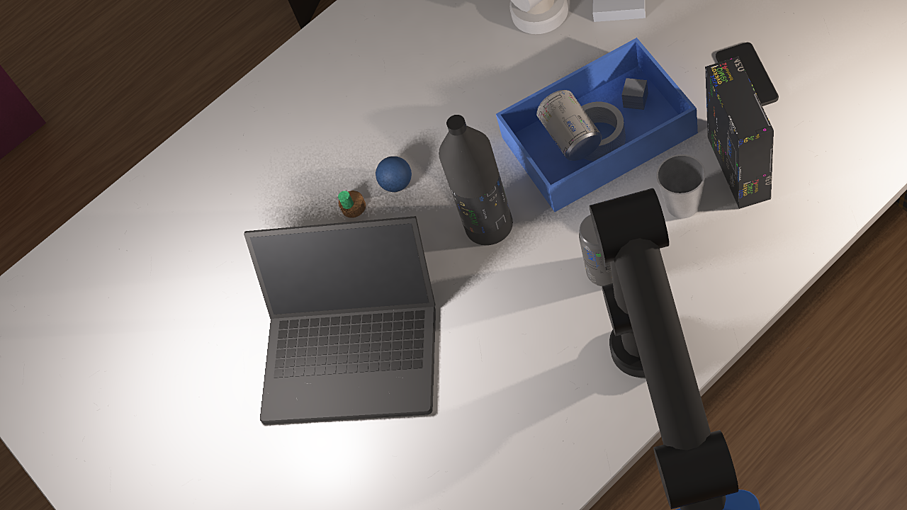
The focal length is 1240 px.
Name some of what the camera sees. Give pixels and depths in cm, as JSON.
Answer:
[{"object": "cylinder", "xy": [345, 200], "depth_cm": 226.4}, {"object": "block", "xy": [635, 93], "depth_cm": 227.0}]

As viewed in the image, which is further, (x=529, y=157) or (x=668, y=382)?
(x=529, y=157)

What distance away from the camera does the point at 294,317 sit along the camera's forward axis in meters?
2.204

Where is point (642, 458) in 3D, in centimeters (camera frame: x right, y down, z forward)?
(43.1, 46.5, 282.8)

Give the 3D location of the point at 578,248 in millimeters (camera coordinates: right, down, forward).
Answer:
(219, -11, 2175)

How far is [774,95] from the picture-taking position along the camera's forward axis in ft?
7.376

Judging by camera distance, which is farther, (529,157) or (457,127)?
(529,157)

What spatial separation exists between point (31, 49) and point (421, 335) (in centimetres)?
231.1

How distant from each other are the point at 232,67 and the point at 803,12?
1.890m

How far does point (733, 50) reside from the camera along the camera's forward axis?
231.8 centimetres

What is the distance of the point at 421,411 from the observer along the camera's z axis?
2.062m

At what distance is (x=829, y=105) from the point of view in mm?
2225

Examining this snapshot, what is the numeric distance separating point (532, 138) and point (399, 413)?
1.934 feet

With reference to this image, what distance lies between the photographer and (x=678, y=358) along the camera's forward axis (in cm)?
157.4

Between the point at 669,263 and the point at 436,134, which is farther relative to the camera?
the point at 436,134

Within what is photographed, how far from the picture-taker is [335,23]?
256.2cm

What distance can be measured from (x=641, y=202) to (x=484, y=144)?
1.536 feet

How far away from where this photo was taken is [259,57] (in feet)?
12.107
